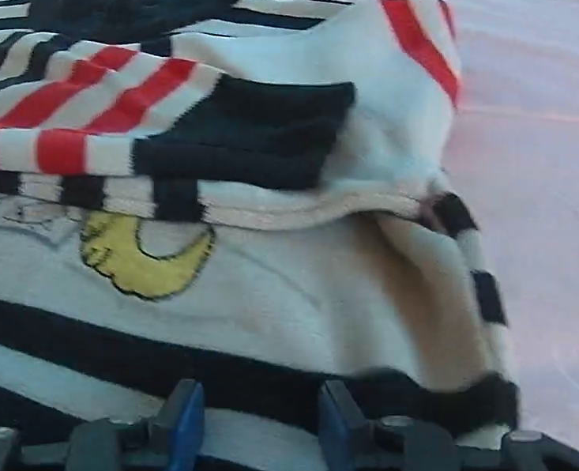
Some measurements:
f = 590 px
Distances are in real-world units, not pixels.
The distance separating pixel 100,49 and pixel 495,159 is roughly 21 centimetres.
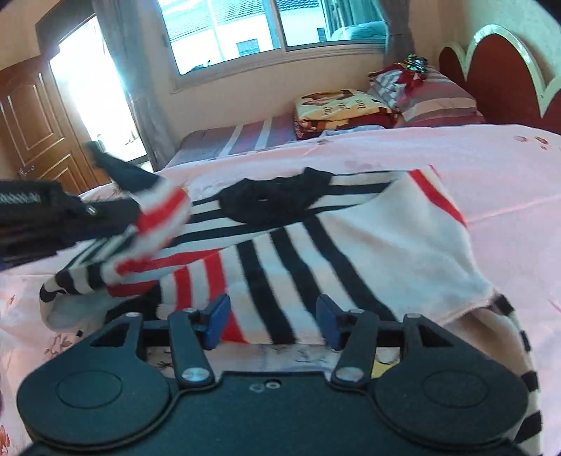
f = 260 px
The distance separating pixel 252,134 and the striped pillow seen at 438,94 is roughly 109 centimetres.
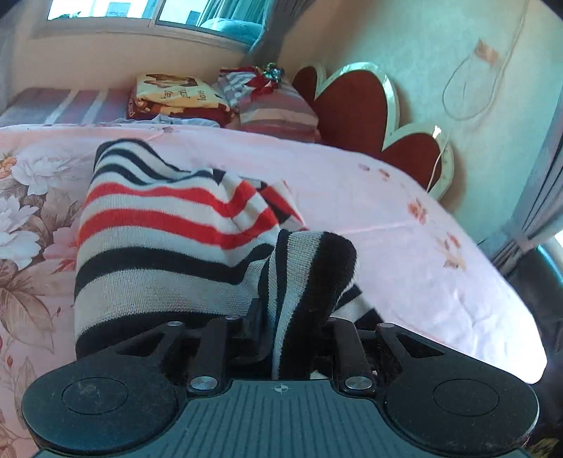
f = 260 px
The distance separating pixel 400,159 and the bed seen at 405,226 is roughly 87 centimetres.
